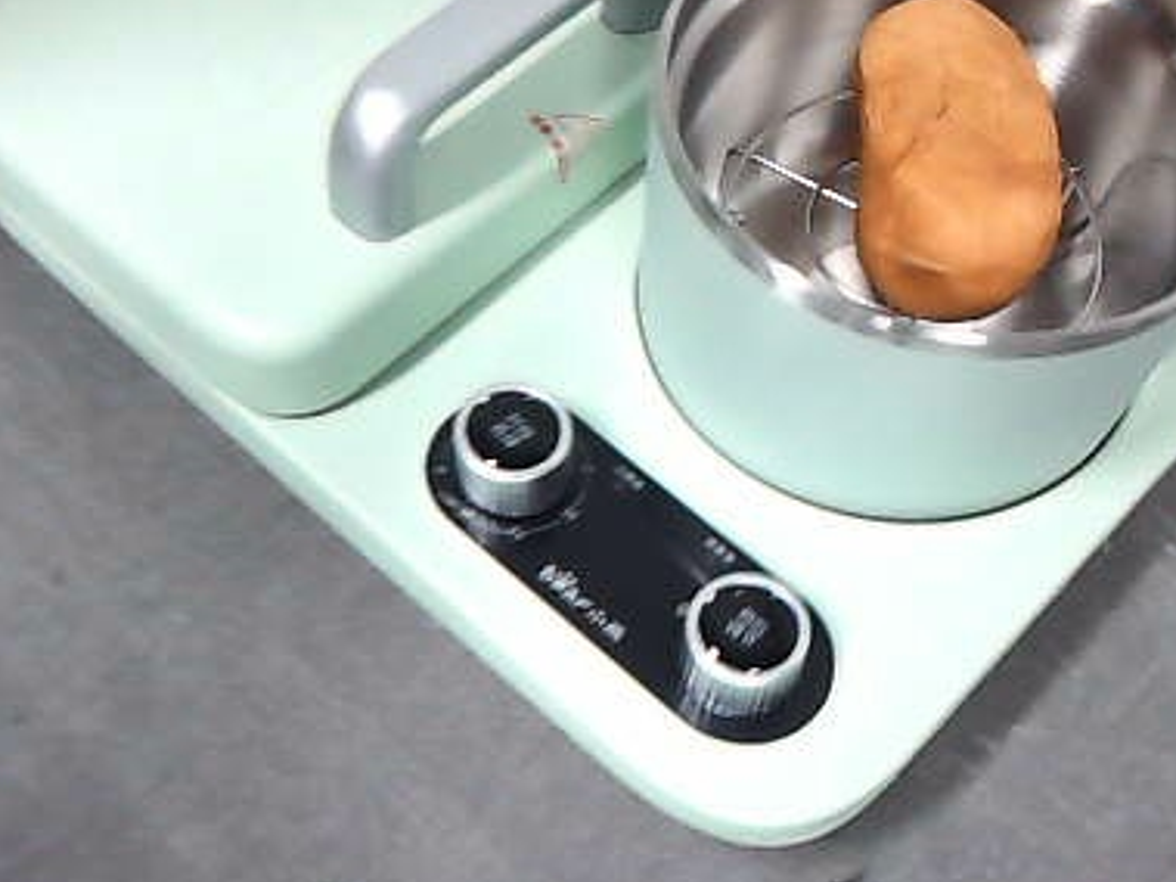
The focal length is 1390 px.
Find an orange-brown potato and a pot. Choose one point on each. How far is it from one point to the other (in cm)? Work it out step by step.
Orange-brown potato: at (957, 147), depth ≈ 34.5 cm
Pot: at (895, 361), depth ≈ 33.4 cm
Gap in the image plane ≈ 5.7 cm
Depth gap = 34.5 − 33.4 = 1.1 cm
Straight-line distance = √(gap in the image plane² + depth gap²) = √(5.7² + 1.1²) = 5.8 cm
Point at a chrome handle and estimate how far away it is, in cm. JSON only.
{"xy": [473, 51], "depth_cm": 37.2}
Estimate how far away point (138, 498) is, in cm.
45.6
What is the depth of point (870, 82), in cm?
36.5
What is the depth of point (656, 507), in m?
0.395
